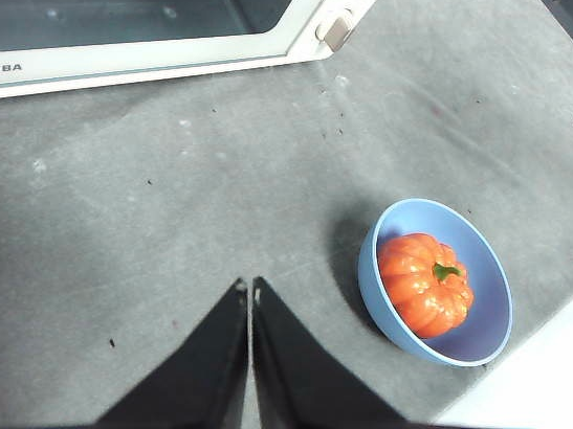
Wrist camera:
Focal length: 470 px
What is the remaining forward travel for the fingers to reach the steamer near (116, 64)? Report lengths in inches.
approx. 10.4 inches
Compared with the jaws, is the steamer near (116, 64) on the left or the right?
left
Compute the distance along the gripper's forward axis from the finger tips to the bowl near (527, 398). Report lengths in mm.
approx. 228 millimetres
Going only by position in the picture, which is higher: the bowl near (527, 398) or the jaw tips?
the jaw tips
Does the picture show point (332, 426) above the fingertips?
no
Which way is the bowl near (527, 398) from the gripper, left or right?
right
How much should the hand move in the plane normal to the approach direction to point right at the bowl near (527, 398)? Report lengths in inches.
right by 9.7 inches / down by 10.4 inches
